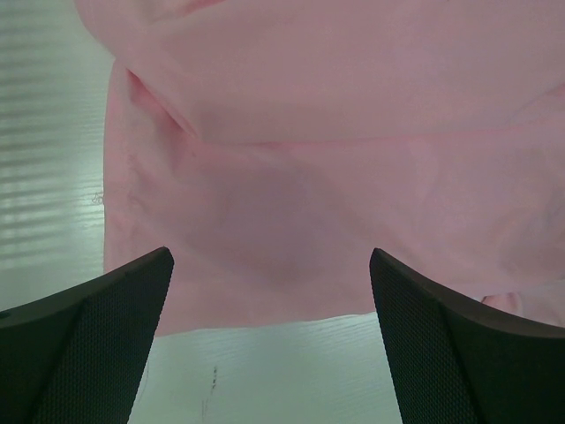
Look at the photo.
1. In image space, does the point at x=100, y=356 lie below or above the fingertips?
below
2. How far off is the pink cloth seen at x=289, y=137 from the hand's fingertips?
around 0.152 meters
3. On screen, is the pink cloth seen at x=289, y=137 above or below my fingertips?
above
